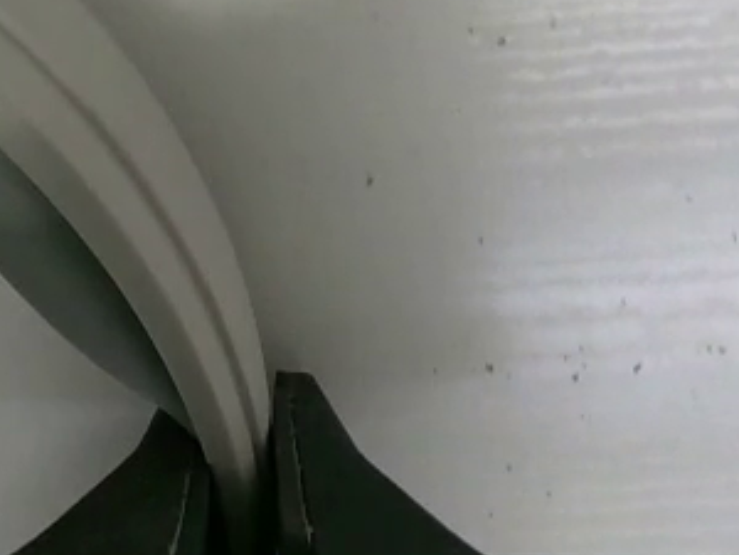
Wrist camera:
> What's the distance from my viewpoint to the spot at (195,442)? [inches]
About 4.4 in from the camera.
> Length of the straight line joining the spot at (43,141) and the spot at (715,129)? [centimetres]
That's roughly 9.0 cm.
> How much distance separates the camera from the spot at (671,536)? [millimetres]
164 mm from the camera.
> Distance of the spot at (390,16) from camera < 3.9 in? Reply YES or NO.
NO
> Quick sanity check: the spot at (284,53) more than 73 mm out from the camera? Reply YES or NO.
YES
